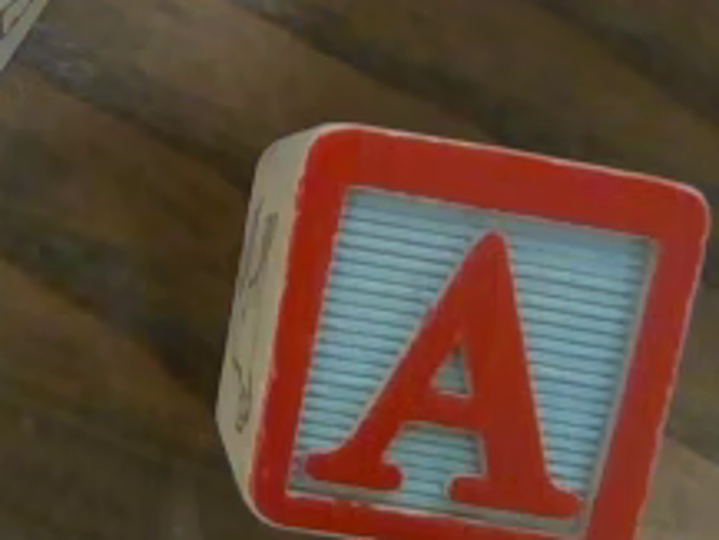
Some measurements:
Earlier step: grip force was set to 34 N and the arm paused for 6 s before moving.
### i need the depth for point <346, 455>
78 millimetres

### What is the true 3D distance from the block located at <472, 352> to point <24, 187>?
47 millimetres

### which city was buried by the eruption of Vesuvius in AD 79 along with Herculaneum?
Pompeii was buried by that eruption.

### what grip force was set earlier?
The grip force was set to 34 N.

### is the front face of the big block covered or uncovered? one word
Uncovered

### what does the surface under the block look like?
Dark brown wood grain

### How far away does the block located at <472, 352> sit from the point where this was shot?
79 millimetres

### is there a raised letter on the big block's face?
Yes, there is

